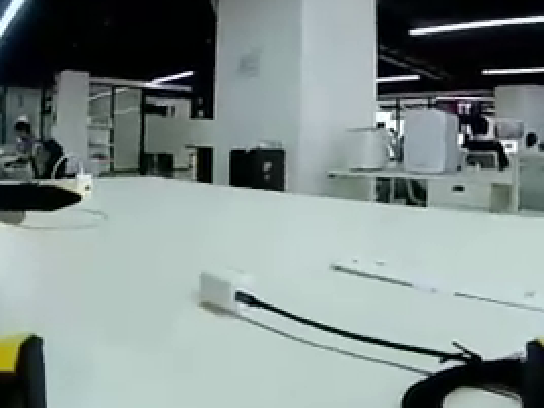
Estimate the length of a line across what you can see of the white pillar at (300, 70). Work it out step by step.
Real size ≈ 143.7 cm
Edges: (216, 70), (374, 70)
Size in the image = 374 - 216 = 158 px
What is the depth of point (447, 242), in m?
0.68
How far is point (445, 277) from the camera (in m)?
0.49
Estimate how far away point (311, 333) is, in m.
0.35
